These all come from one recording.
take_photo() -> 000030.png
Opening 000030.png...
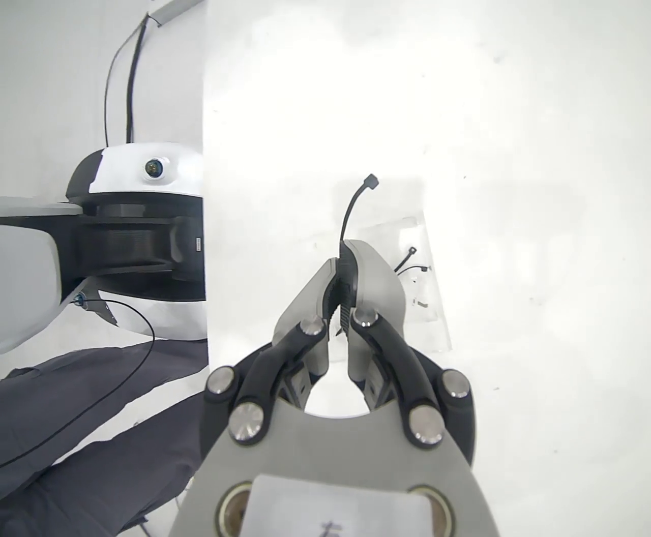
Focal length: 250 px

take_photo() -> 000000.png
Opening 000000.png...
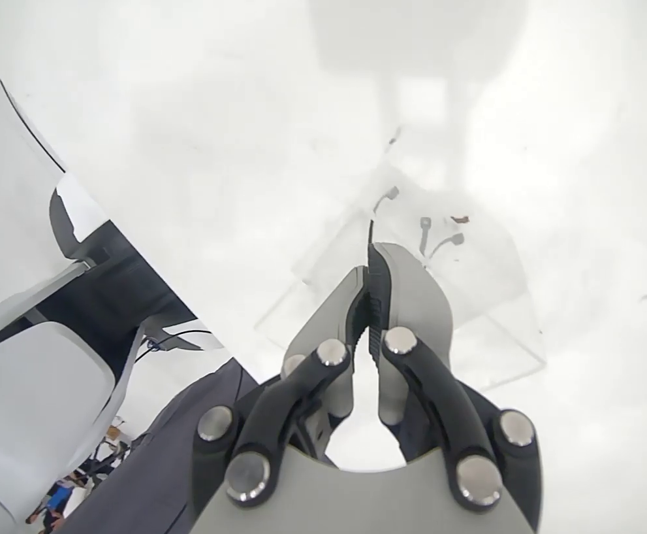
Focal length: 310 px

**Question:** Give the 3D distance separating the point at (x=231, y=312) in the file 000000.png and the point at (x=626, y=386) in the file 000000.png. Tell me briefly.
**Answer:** Roughly 242 mm.

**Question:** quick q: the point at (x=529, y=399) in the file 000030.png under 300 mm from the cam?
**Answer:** Yes.

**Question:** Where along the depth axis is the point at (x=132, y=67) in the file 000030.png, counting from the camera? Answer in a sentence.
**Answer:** It's roughly 1097 mm from the lens.

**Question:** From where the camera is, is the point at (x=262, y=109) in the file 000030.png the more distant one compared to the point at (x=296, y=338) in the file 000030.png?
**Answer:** Yes.

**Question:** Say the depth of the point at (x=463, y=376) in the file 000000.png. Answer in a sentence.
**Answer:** I'd say 184 mm.

